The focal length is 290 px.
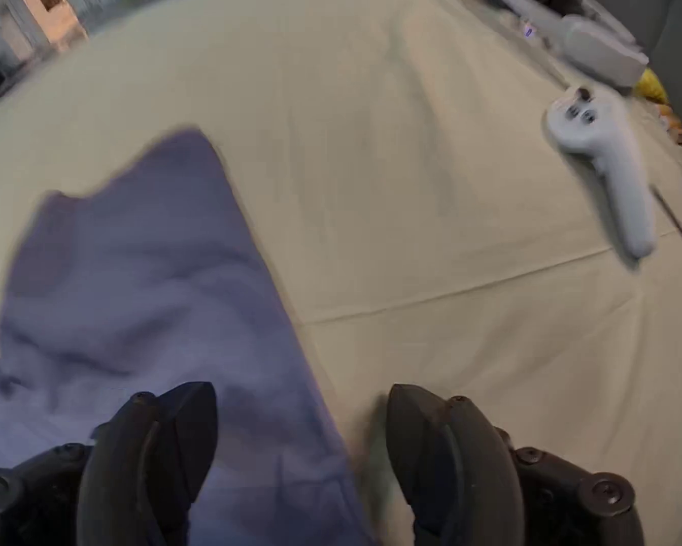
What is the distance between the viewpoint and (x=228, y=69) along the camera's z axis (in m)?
0.190

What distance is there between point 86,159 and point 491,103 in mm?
327

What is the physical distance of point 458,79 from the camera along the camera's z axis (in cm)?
18.6

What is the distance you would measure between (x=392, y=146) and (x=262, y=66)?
13.6 centimetres

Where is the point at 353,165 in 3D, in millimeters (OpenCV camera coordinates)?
(8, -59, 152)

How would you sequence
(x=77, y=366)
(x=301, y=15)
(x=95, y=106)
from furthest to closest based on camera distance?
(x=301, y=15) > (x=95, y=106) > (x=77, y=366)

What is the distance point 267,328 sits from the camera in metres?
0.163

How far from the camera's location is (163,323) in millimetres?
162

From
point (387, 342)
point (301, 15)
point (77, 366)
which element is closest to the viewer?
point (387, 342)

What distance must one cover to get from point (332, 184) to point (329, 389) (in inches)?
4.00

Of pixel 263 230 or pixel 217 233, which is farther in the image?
pixel 217 233

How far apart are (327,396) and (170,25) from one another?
0.470m

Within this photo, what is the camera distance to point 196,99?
0.579 ft

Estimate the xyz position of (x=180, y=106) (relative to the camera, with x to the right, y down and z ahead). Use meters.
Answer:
(-0.121, -0.129, 0.174)

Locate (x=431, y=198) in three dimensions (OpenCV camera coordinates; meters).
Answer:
(0.048, -0.039, 0.146)

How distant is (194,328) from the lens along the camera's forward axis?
163 millimetres

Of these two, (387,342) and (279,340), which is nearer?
(387,342)

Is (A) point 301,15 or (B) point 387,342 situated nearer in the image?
(B) point 387,342

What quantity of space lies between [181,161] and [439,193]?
0.541 feet

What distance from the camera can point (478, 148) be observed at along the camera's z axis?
6.30 inches

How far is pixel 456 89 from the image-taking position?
0.181 meters

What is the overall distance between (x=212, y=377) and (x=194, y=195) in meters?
0.129

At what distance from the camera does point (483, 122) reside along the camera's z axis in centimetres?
16.9
